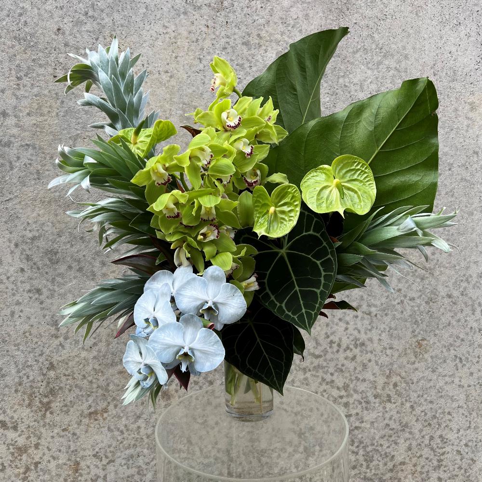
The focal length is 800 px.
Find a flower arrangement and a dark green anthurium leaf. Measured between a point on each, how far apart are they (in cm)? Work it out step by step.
Flower arrangement: pixel (246, 210), depth ≈ 124.0 cm
Dark green anthurium leaf: pixel (376, 143), depth ≈ 128.3 cm
Gap in the image plane ≈ 23.7 cm
Depth gap = 128.3 - 124.0 = 4.3 cm
Straight-line distance = sqrt(gap in the image plane^2 + depth gap^2) = sqrt(23.7^2 + 4.3^2) = 24.1 cm
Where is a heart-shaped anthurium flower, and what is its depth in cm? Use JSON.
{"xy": [340, 187], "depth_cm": 120.3}
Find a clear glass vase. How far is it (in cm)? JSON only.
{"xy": [246, 396], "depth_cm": 144.4}
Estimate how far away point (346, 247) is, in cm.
128.7
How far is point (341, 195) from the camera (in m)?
1.206
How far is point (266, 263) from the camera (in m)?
1.294
